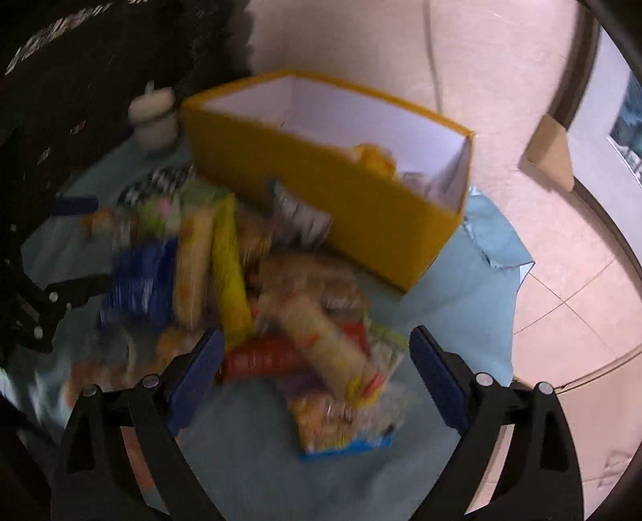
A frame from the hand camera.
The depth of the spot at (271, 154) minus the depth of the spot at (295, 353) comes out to 2.7 cm.
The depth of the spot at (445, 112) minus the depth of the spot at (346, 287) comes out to 9.0 cm.
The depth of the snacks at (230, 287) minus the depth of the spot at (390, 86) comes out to -14.1 cm.
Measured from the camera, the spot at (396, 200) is 16.0 cm away.
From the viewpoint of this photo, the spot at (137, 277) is 17.4 cm away.
